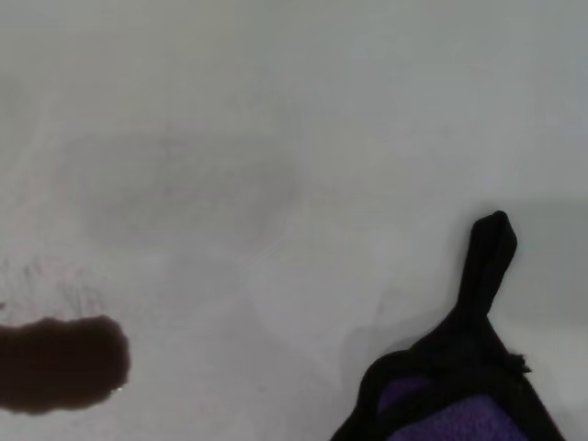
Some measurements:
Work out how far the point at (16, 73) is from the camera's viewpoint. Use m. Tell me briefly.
0.297 metres from the camera.

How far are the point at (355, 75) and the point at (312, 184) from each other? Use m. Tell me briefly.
roughly 0.060 metres

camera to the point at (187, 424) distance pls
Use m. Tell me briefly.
That's 0.245 metres.

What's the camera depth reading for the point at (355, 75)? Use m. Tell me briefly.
It's roughly 0.282 metres from the lens.

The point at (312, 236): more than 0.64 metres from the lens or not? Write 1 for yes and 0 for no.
0

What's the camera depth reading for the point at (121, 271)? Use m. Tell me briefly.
0.264 metres or so.

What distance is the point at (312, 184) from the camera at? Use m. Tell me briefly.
I'd estimate 0.271 metres.

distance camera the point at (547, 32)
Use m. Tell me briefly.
It's 0.286 metres away.

